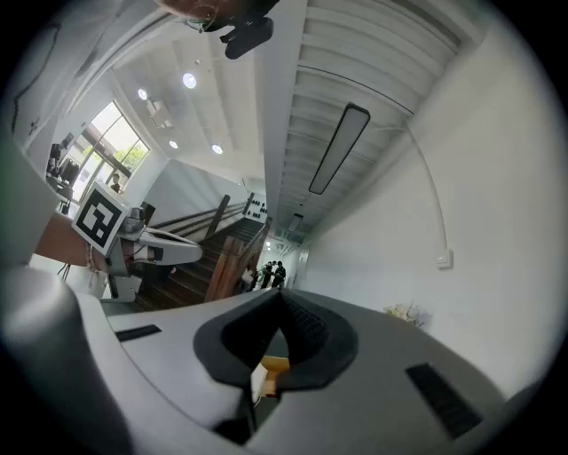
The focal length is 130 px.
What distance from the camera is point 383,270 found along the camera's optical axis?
0.891 meters

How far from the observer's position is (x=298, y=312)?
83 millimetres

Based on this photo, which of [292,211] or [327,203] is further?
[292,211]

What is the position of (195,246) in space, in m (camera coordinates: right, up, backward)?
(-0.143, -0.038, -0.199)

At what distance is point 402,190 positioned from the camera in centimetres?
89.2

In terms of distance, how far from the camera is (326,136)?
137.9 cm

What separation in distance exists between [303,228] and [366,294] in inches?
129.66

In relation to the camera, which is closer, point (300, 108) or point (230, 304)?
point (230, 304)

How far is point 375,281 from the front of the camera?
0.936 meters

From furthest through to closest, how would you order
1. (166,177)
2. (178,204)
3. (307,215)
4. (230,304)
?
1. (307,215)
2. (178,204)
3. (166,177)
4. (230,304)

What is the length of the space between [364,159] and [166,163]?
9.238 feet

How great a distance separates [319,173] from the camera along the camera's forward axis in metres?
1.486

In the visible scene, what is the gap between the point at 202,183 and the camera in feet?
8.699

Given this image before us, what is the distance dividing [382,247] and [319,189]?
3.512 feet

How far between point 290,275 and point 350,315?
5.017 meters

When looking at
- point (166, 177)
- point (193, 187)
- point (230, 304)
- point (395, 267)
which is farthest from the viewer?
point (193, 187)

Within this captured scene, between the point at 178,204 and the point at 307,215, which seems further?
the point at 307,215

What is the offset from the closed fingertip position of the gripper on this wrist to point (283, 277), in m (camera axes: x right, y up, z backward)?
(0.071, -2.030, -4.876)

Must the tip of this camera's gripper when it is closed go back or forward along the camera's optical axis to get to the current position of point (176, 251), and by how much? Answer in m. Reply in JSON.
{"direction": "forward", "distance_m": 0.060}

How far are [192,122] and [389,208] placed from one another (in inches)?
149.68

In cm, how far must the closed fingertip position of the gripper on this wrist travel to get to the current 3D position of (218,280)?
132.8

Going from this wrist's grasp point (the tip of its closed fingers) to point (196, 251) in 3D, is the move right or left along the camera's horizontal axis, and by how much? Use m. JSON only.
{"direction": "left", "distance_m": 0.135}

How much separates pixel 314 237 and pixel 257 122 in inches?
115.35

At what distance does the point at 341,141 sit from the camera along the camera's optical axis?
101.5cm

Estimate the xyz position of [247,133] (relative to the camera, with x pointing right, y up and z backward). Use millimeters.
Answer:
(-689, 1790, -2334)

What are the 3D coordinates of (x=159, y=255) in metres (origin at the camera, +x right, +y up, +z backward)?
(-0.166, -0.043, -0.142)

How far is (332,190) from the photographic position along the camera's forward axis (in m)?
2.247
